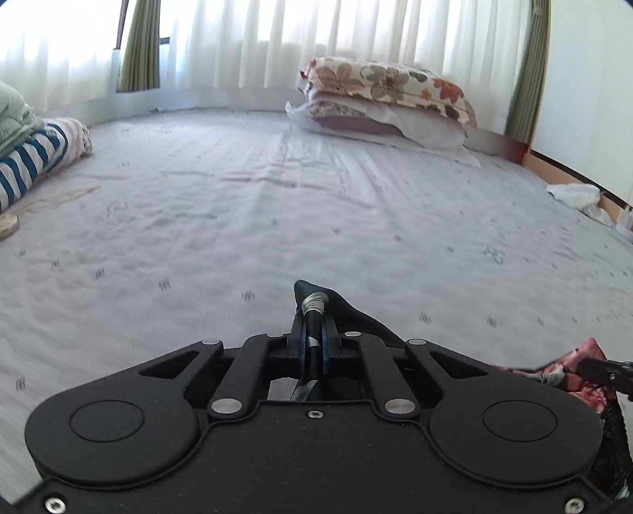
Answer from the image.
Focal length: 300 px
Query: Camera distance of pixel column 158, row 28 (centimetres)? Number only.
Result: 104.8
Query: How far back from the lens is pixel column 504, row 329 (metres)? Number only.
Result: 0.268
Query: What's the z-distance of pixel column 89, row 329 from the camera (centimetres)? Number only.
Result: 19.7
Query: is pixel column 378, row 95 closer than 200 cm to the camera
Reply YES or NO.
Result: YES
